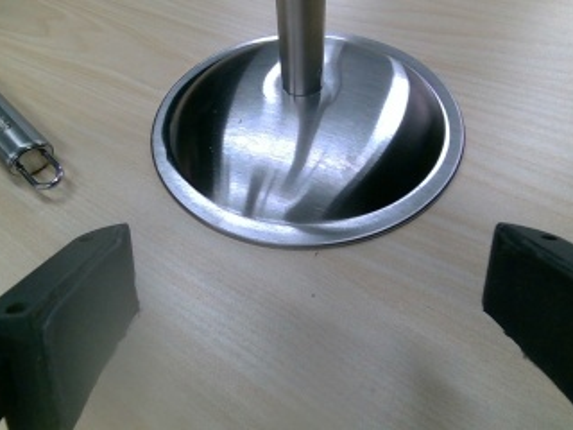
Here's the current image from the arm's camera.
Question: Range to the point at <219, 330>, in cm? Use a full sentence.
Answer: Measured from the camera, the point at <219, 330> is 13.0 centimeters away.

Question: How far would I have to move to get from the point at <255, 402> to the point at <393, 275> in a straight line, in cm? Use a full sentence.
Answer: distance from the point at <255, 402> to the point at <393, 275> is roughly 6.3 centimeters

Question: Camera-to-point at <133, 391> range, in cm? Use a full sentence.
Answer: The point at <133, 391> lies at roughly 12.0 centimeters from the camera.

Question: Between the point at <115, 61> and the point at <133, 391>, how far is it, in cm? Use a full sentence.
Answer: The distance separating the point at <133, 391> and the point at <115, 61> is roughly 19.1 centimeters.

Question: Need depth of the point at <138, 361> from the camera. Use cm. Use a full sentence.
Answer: The distance from the camera to the point at <138, 361> is 12.6 centimeters.

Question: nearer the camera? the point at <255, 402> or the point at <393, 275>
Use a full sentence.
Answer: Of the point at <393, 275> and the point at <255, 402>, the one nearer the lens is the point at <255, 402>.

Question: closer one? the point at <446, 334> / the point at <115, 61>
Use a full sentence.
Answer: Of the point at <115, 61> and the point at <446, 334>, the one nearer the lens is the point at <446, 334>.

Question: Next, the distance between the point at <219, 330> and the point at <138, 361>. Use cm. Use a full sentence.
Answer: The straight-line distance between the point at <219, 330> and the point at <138, 361> is 2.8 centimeters.

